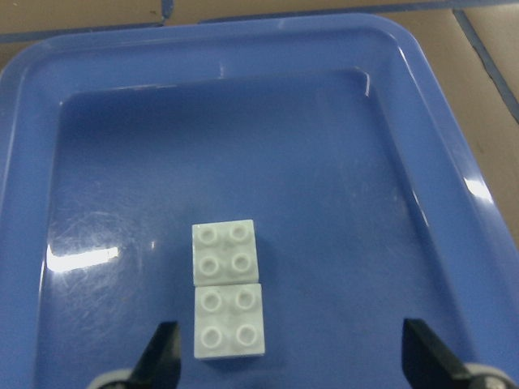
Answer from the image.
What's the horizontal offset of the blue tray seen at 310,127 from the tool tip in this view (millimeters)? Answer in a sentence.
To line the gripper up with the blue tray seen at 310,127, it needs to move 21 millimeters right.
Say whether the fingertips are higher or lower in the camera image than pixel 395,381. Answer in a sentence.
The fingertips are higher in the camera image.
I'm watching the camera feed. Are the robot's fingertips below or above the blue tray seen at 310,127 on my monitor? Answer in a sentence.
The robot's fingertips appear below the blue tray seen at 310,127 in the picture.
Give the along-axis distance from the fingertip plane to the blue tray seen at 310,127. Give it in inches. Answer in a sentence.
For the fingertips to be even with the blue tray seen at 310,127, the arm must advance 4.0 inches.
